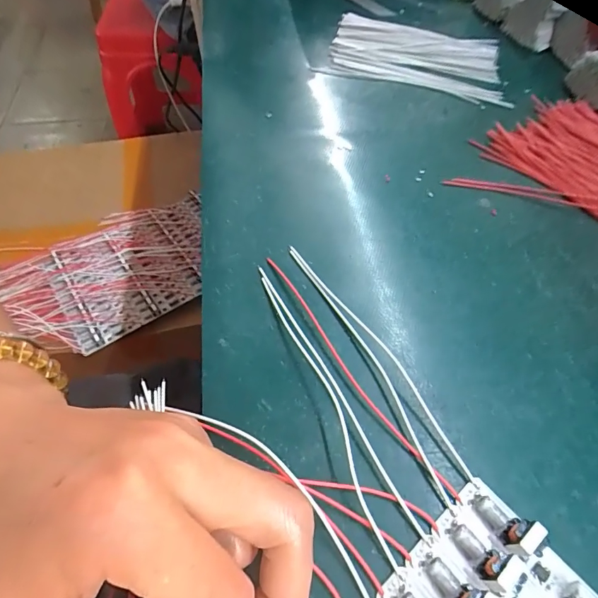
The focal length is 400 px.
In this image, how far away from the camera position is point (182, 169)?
729 millimetres

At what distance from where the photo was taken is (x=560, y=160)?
0.28 m

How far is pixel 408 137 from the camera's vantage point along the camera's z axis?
292mm

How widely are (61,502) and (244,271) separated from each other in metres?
0.14

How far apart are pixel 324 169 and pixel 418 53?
19.2 cm

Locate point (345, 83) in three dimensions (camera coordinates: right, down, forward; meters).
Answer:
(0.039, -0.184, 0.340)

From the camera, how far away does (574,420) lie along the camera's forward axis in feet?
0.58

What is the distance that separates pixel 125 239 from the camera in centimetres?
61.0

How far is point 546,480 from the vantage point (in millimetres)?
163

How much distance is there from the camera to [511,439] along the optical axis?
0.17m

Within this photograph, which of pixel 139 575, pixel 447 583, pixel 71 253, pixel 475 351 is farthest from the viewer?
pixel 71 253

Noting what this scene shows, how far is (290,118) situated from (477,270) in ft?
0.58

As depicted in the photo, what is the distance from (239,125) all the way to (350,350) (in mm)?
202

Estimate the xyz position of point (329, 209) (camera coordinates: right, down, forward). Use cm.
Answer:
(1.9, -5.6, 24.8)

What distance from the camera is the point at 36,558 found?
0.10m

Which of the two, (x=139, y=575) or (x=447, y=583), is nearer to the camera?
(x=139, y=575)

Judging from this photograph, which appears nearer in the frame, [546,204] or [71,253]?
[546,204]

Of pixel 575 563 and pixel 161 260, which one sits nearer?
pixel 575 563

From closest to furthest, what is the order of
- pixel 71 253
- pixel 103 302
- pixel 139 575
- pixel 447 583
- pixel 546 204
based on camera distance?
pixel 139 575 → pixel 447 583 → pixel 546 204 → pixel 103 302 → pixel 71 253

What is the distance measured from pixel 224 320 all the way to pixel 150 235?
0.48m

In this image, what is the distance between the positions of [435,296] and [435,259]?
26mm

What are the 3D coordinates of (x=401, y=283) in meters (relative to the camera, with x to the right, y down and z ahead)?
(0.054, -0.008, 0.211)

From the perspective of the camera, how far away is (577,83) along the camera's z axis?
33.3 centimetres
